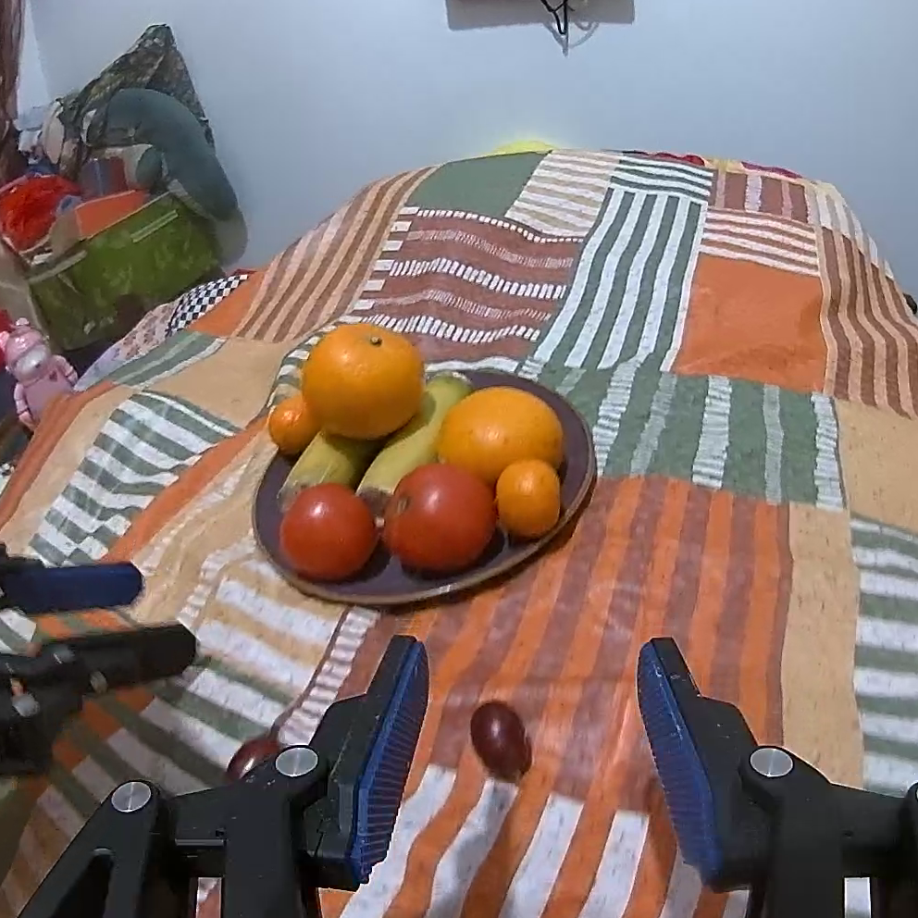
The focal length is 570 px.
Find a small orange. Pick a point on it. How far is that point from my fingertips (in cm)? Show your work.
Where the fingertips would meet: at (533, 672), depth ≈ 12.9 cm
Small orange: at (527, 492), depth ≈ 25.0 cm
Forward = object depth - fingertip depth = 25.0 - 12.9 = 12.1 cm
Right of the fingertips ≈ -0.2 cm
Down from the fingertips ≈ -4.6 cm
Straight-line distance = √(forward² + right² + down²) = √(12.1² + (-0.2)² + (-4.6)²) = 12.9 cm
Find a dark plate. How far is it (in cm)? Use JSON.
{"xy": [383, 585], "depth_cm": 25.9}
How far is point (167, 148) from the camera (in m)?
1.071
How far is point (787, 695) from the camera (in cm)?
20.6
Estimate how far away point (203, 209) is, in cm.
125.0
